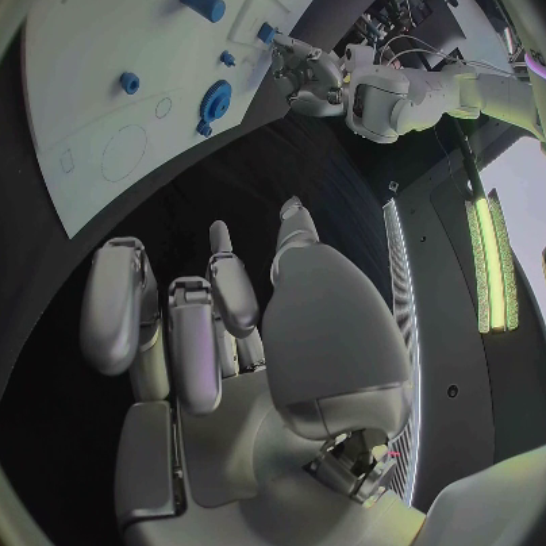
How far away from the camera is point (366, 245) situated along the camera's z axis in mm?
1462

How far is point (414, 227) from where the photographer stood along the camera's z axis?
5.345ft

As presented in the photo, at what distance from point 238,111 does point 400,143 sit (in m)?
2.405

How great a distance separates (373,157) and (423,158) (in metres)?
0.680

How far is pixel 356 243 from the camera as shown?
1.321 meters

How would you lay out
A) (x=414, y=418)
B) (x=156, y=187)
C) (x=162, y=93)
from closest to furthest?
(x=162, y=93)
(x=156, y=187)
(x=414, y=418)

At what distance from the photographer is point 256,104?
40.5 cm

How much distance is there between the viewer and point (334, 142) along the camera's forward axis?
6.226 feet

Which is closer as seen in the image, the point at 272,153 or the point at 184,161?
the point at 184,161

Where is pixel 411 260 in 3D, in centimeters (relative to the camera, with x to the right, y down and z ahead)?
(137.9, -9.1, 150.8)

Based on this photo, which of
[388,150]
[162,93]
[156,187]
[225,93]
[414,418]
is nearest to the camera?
[162,93]

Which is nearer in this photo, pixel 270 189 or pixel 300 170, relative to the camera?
pixel 270 189

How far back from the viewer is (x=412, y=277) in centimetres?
141.7

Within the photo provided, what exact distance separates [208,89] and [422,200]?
2365 millimetres

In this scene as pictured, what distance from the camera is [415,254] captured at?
148.6 cm

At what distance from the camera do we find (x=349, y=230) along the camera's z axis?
131.4 centimetres

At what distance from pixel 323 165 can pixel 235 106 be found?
4.254 feet

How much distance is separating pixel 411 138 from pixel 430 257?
1.275 m

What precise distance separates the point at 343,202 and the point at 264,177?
862mm

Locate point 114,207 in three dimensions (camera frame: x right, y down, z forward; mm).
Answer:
(-244, -79, 208)

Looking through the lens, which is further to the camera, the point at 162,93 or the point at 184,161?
the point at 184,161

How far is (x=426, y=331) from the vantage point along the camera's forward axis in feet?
3.570

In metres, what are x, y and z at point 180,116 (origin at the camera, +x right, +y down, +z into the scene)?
(-0.130, -0.176, 0.200)
